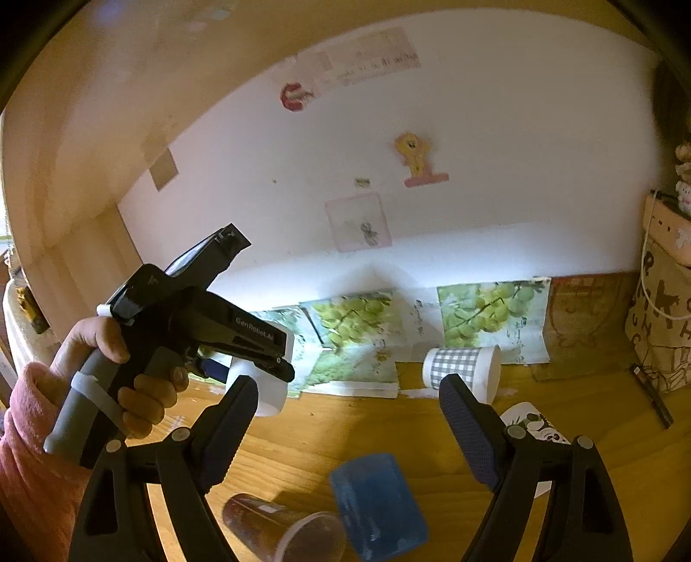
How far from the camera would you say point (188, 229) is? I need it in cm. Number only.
40.4
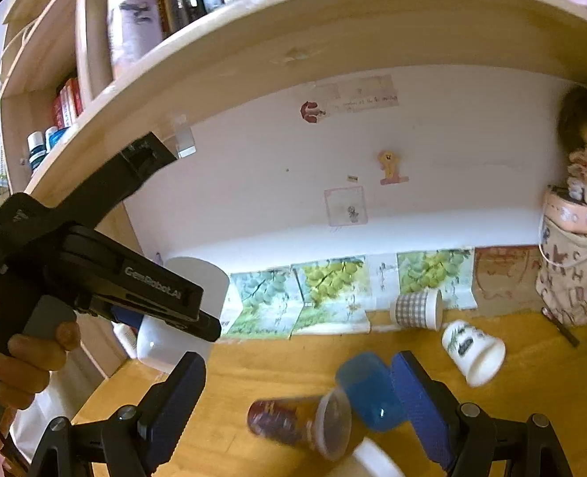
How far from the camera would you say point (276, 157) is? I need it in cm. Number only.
48.6
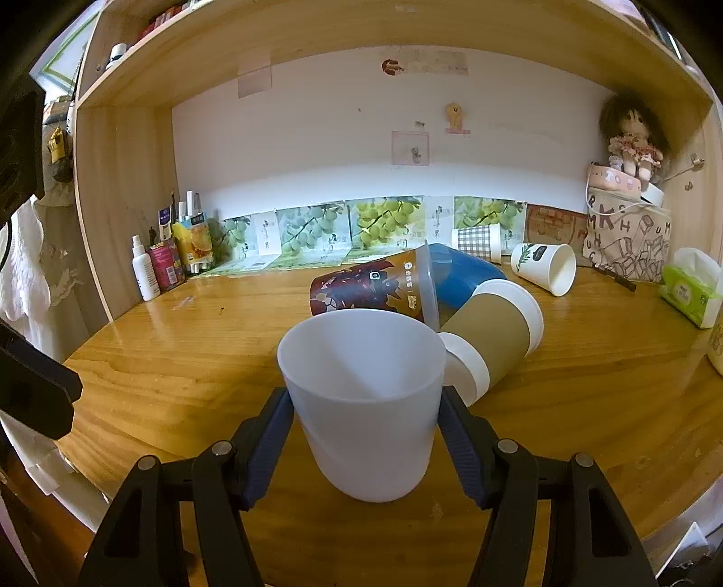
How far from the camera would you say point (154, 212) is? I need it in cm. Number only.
45.4
